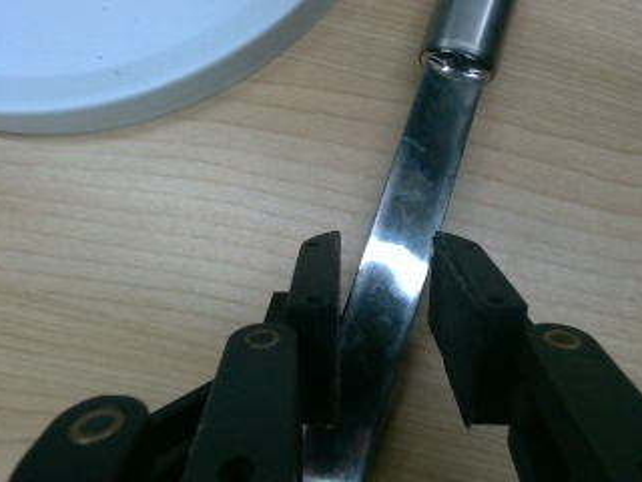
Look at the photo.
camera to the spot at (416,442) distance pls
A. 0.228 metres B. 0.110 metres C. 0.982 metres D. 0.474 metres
B
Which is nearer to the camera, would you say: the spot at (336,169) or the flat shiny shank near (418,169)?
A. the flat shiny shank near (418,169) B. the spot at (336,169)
A
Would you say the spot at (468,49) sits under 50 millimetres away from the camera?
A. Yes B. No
B
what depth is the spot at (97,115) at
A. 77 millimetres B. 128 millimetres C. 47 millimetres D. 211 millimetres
B
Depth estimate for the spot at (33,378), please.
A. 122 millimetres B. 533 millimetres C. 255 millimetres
A
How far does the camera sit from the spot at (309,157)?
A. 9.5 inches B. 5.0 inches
B
